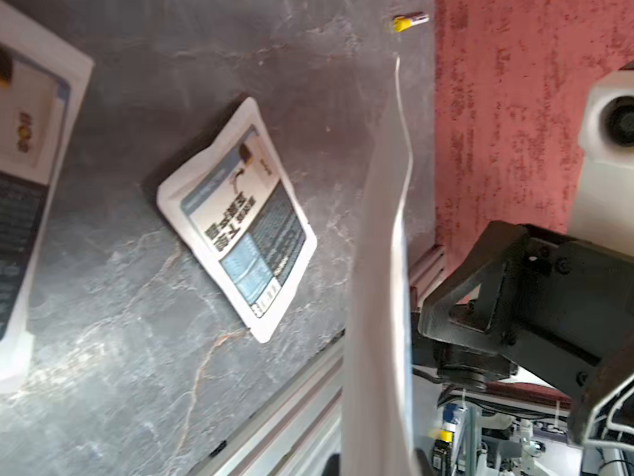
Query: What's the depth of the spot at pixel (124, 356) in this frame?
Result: roughly 20.0 centimeters
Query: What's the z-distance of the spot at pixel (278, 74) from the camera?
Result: roughly 29.3 centimeters
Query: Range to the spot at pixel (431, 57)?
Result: roughly 62.8 centimeters
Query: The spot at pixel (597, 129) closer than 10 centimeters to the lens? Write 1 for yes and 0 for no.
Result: 0
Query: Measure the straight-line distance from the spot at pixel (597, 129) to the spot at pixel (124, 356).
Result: roughly 23.4 centimeters
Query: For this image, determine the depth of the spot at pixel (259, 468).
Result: roughly 29.1 centimeters
